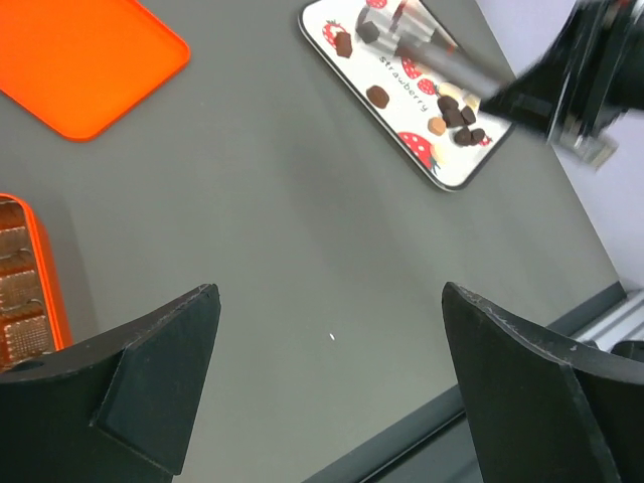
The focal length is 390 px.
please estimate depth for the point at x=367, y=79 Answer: It's about 58.2 cm away.
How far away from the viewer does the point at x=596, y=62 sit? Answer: 27.6 cm.
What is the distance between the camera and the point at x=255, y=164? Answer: I'd estimate 47.1 cm.
